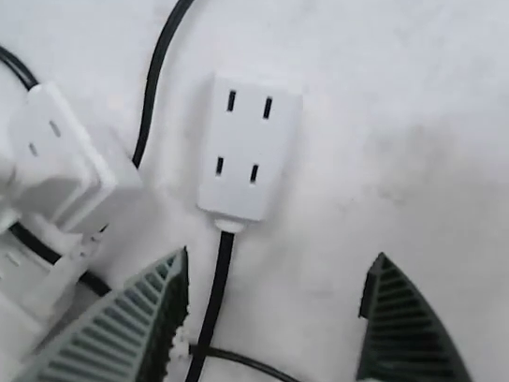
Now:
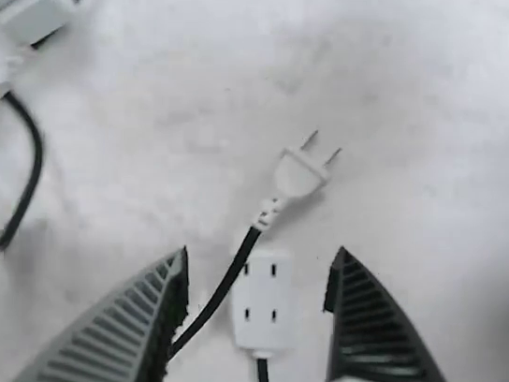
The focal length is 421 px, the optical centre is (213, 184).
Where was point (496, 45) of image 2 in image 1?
out of view
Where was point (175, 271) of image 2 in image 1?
on the gripper
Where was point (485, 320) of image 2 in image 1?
out of view
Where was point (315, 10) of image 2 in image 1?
[430, 106]
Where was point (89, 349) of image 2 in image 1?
on the gripper
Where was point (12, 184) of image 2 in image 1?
hidden
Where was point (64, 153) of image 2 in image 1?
hidden
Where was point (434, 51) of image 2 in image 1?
out of view
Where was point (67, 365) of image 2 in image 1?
on the gripper
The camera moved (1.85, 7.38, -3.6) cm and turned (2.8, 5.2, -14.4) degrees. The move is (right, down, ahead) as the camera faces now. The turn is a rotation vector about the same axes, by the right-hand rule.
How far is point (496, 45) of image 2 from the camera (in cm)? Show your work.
Same point in image 1: out of view, so can't triangulate
Depth ≈ 17.7 cm
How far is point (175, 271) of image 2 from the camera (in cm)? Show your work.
Same point in image 1: it moves with the camera, so can't triangulate
Depth ≈ 11.5 cm
